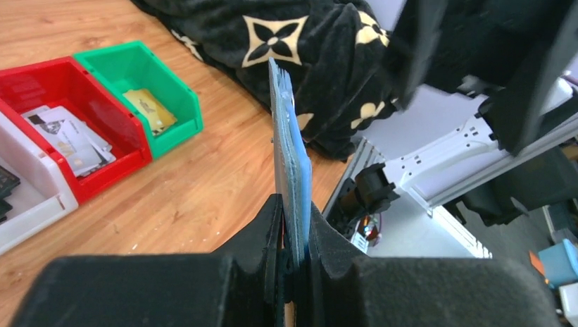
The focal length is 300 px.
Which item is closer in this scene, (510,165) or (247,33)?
(247,33)

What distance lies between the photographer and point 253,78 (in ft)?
2.274

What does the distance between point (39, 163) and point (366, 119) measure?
637 mm

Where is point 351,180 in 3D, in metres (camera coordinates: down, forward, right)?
(0.041, 0.758, 0.157)

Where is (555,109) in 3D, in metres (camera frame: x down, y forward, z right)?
(-0.080, 0.436, 0.394)

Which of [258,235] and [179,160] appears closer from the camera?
[258,235]

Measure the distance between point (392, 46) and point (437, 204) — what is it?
2.715ft

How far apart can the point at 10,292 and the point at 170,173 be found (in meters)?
0.242

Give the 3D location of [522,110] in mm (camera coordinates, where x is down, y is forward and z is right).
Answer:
(-29, 160, 127)

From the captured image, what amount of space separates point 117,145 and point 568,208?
5467mm

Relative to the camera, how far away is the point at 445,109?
30.91 inches

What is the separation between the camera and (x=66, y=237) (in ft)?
1.266

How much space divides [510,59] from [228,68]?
612 mm

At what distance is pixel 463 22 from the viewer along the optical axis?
19.9 centimetres

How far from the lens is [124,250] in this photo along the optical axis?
1.355 ft

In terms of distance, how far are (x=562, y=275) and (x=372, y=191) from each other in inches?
150.87

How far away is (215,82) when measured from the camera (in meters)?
0.700

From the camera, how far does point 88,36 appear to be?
573mm

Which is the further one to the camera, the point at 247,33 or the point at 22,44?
the point at 247,33

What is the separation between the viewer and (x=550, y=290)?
121.06 inches

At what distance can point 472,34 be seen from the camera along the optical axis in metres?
0.201

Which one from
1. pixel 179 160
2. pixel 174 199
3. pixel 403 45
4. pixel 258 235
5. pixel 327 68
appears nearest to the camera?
pixel 258 235

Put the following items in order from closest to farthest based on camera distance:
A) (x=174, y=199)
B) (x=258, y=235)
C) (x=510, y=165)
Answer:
(x=258, y=235) → (x=174, y=199) → (x=510, y=165)
